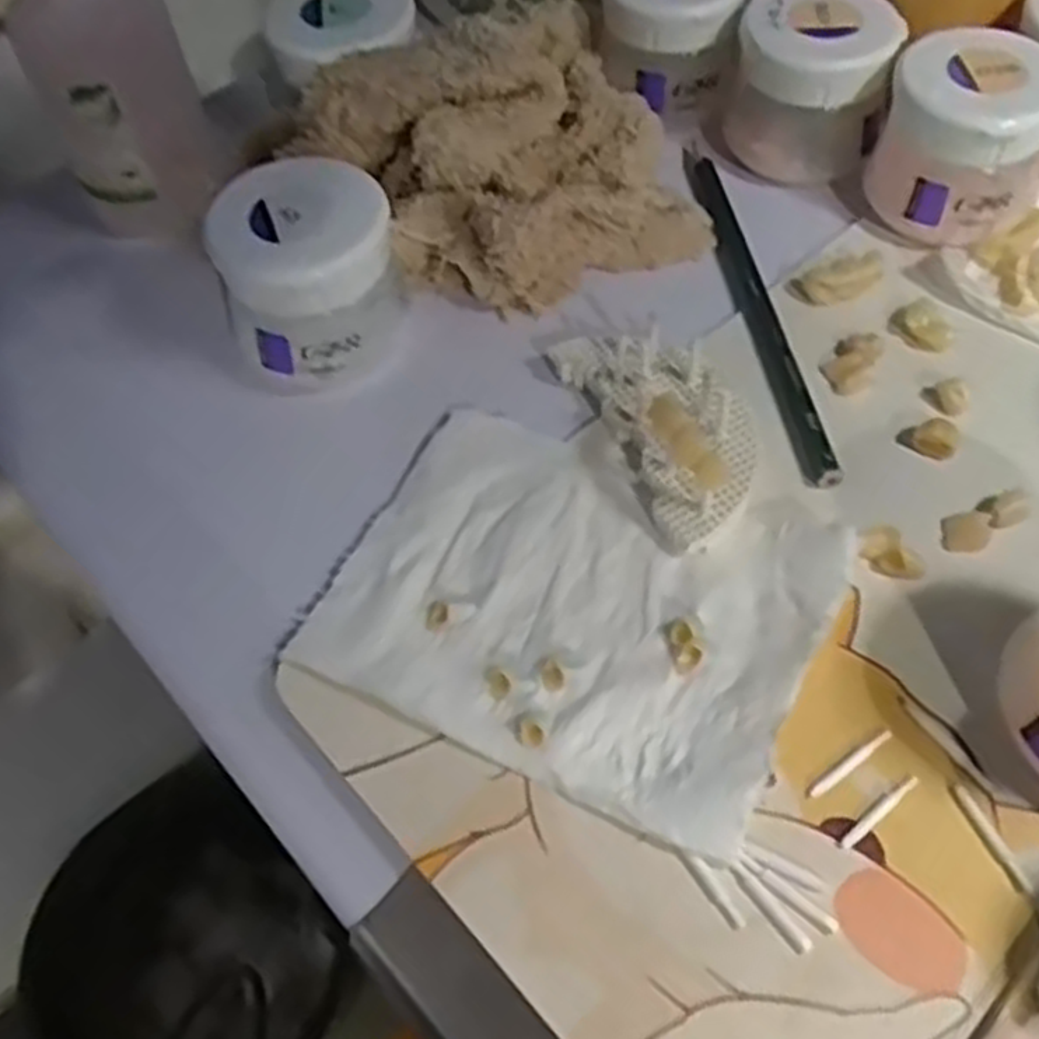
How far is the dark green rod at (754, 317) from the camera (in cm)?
31.9
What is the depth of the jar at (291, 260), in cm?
30.3
